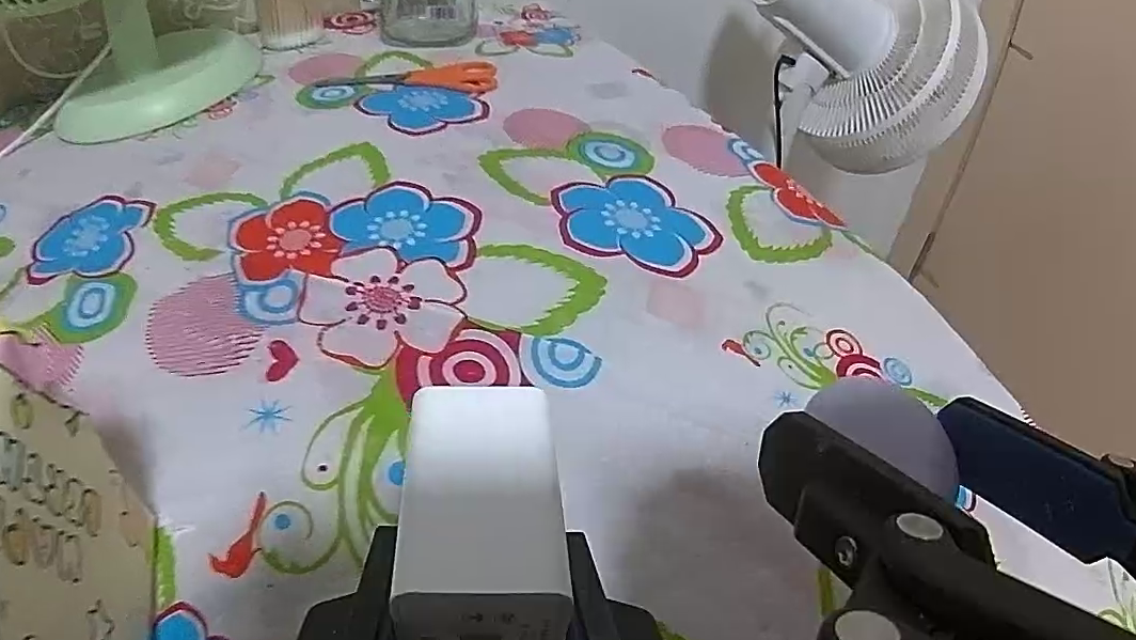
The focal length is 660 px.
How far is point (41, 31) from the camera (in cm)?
43.6
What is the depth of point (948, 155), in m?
0.948
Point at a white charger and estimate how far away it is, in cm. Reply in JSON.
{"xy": [479, 597], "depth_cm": 8.9}
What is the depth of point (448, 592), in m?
0.088
